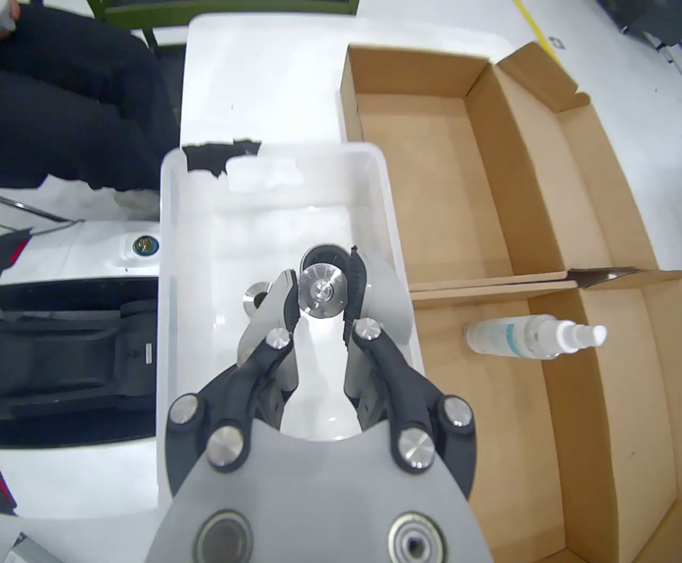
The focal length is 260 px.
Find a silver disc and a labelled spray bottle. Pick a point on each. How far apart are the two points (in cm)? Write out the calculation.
Silver disc: pixel (319, 292), depth ~ 12.4 cm
Labelled spray bottle: pixel (525, 336), depth ~ 21.9 cm
Gap in the image plane ~ 18.5 cm
Depth gap = 21.9 - 12.4 = 9.5 cm
Distance = sqrt(gap in the image plane**2 + depth gap**2) = sqrt(18.5**2 + 9.5**2) = 20.8 cm
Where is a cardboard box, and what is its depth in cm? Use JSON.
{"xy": [586, 427], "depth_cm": 25.1}
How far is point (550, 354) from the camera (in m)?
0.206
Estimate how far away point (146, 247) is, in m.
0.492
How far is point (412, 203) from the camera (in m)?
0.338
